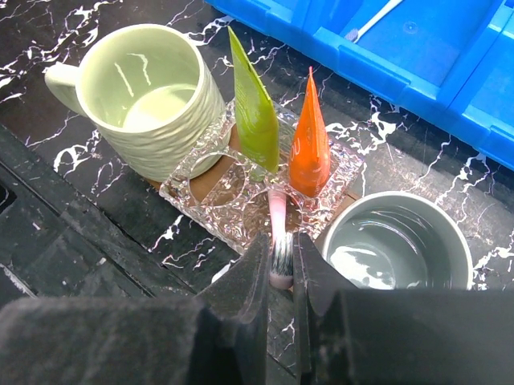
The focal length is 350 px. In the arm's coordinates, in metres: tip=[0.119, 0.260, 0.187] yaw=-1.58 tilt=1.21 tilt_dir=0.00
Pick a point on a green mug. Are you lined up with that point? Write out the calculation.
Green mug: at (139, 87)
Spot straight below the gripper: (284, 280)
Error right in the picture ≈ -0.126 m
Error up in the picture ≈ 0.163 m
Picture right, in the arm's axes = (cos(yaw), sin(yaw)) = (cos(-1.58), sin(-1.58)) = (-0.009, -1.000)
Picture up, in the arm's axes = (-sin(yaw), cos(yaw)) = (1.000, -0.009)
Move = error right · picture right + error up · picture up = -0.126 · (-0.009, -1.000) + 0.163 · (1.000, -0.009) = (0.164, 0.125) m
Target = tip + move = (0.119, 0.260) + (0.164, 0.125) = (0.283, 0.385) m
Length of the move = √(0.164² + 0.125²) = 0.206 m
Lined up (within 0.02 m)? 0.206 ≥ 0.02, so no
